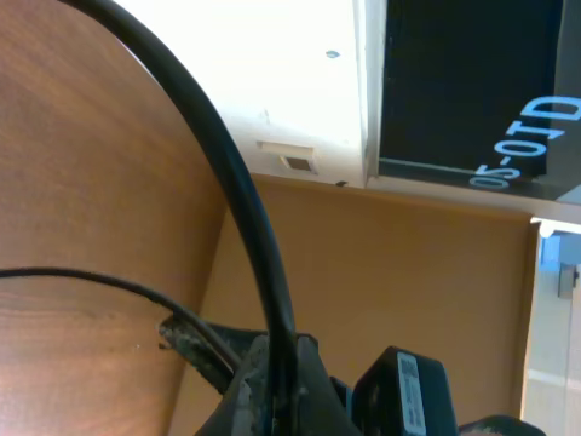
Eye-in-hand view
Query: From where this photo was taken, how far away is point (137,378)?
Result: About 81.1 cm
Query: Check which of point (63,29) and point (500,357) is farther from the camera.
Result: Point (500,357)
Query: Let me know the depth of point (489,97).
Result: About 59.9 cm
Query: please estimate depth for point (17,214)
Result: About 48.4 cm
